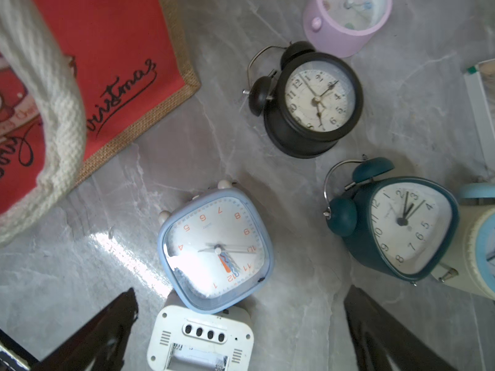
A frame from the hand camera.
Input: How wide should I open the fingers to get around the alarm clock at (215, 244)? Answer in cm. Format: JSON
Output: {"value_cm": 9.2}
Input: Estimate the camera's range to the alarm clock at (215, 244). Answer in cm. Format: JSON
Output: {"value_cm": 18.7}
